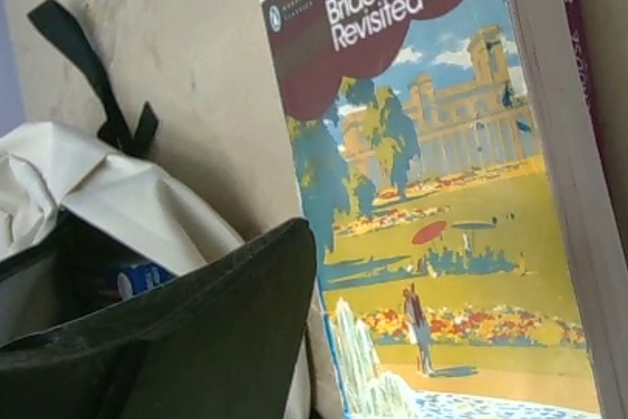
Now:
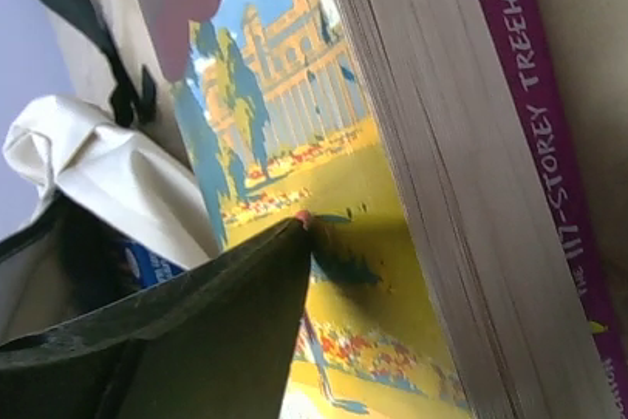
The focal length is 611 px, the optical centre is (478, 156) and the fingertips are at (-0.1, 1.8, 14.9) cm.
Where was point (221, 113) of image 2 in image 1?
[360, 147]
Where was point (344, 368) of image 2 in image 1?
[455, 341]
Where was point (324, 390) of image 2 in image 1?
[422, 365]
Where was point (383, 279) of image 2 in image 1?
[520, 266]
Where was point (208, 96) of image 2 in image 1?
[347, 134]
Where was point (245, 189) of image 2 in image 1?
[371, 206]
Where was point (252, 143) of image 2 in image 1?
[393, 170]
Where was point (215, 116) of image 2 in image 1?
[351, 149]
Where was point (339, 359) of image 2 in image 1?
[451, 335]
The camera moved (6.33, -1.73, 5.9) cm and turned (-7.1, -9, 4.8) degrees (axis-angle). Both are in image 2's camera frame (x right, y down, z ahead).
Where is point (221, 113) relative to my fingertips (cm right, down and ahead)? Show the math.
In image 1: (360, 147)
Lens distortion: small
Without the rotation = (360, 147) rotated by (7.1, 9, -4.8) degrees = (453, 77)
Shift in x = 453 - 221 = 232 px
Pixels from centre = 453 - 478 = -25 px
Depth = (focal length * move right - pixels from centre * move ahead) / shift = (611 * 6.33 - (-25) * 5.9) / 232 = (3867.63 - (-147.5)) / 232 = 4015.13 / 232 = 17.3 cm
Right of the camera = (x - centre x) * depth / focal length = (221 - 478) * 17.3 / 611 = -7.3 cm
Down from the camera = (y - centre y) * depth / focal length = (113 - 156) * 17.3 / 611 = -1.2 cm
Offset = (right, down, depth) - fingertips = (-7.3, -1.2, 17.3) - (-0.1, 1.8, 14.9) = (-7.2, -3.0, 2.4) cm
Between the fingers? no
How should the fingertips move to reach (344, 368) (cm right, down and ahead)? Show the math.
In image 1: (455, 341)
Lens distortion: small
Without the rotation = (455, 341) rotated by (7.1, 9, -4.8) degrees = (563, 259)
Shift in x = 563 - 344 = 219 px
Pixels from centre = 563 - 478 = 85 px
Depth = (focal length * move right - pixels from centre * move ahead) / shift = (611 * 6.33 - 85 * 5.9) / 219 = (3867.63 - 501.5) / 219 = 3366.13 / 219 = 15.4 cm
Right of the camera = (x - centre x) * depth / focal length = (344 - 478) * 15.4 / 611 = -3.4 cm
Down from the camera = (y - centre y) * depth / focal length = (368 - 156) * 15.4 / 611 = 5.3 cm
Offset = (right, down, depth) - fingertips = (-3.4, 5.3, 15.4) - (-0.1, 1.8, 14.9) = (-3.3, 3.5, 0.5) cm
Between the fingers? no
